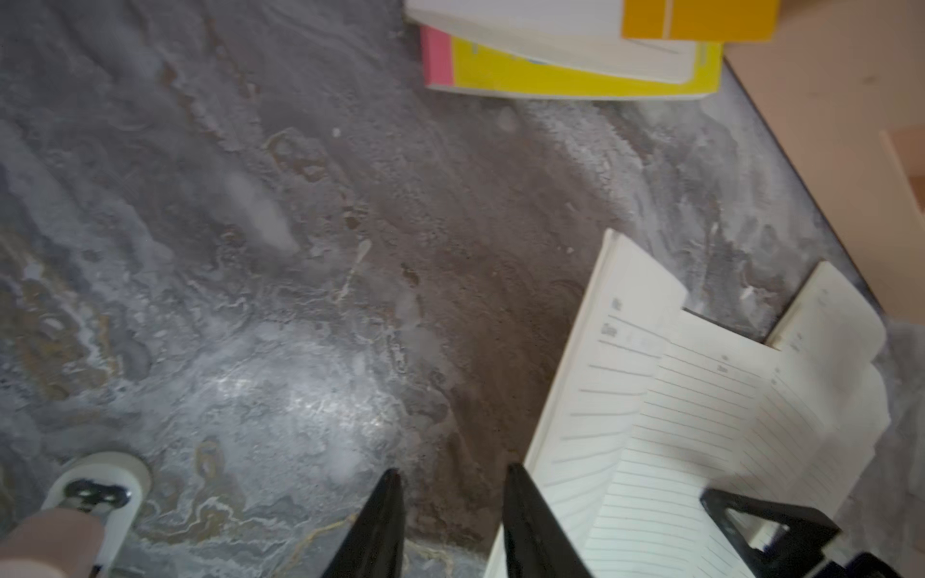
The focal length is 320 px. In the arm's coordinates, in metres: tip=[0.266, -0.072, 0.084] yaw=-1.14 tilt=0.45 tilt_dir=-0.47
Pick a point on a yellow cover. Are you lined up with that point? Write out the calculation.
Yellow cover: pixel (708, 20)
Where the gripper would land: (405, 379)
Error right in the picture ~ 0.113 m
Error up in the picture ~ 0.141 m
Picture right, in the arm's axes = (cos(yaw), sin(yaw)) = (cos(-1.14), sin(-1.14)) = (0.418, -0.909)
Picture up, in the arm's axes = (-sin(yaw), cos(yaw)) = (0.909, 0.418)
Move = error right * picture right + error up * picture up = 0.113 * (0.418, -0.909) + 0.141 * (0.909, 0.418) = (0.175, -0.044) m
New position = tip + move = (0.266, -0.072) + (0.175, -0.044) = (0.441, -0.116) m
Length of the move = sqrt(0.175**2 + (-0.044)**2) = 0.180 m
Lined up (within 0.02 m)? 0.180 >= 0.02, so no
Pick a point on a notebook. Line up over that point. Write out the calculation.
Notebook: pixel (682, 408)
Where the gripper would land: (405, 379)
Error right in the picture ~ 0.194 m
Error up in the picture ~ -0.050 m
Picture right, in the arm's axes = (cos(yaw), sin(yaw)) = (cos(-1.14), sin(-1.14)) = (0.418, -0.909)
Picture up, in the arm's axes = (-sin(yaw), cos(yaw)) = (0.909, 0.418)
Move = error right * picture right + error up * picture up = 0.194 * (0.418, -0.909) + (-0.050) * (0.909, 0.418) = (0.036, -0.197) m
New position = tip + move = (0.266, -0.072) + (0.036, -0.197) = (0.302, -0.269) m
Length of the move = sqrt(0.036**2 + (-0.197)**2) = 0.200 m
Lined up to begin with (within 0.02 m)? 0.200 >= 0.02, so no
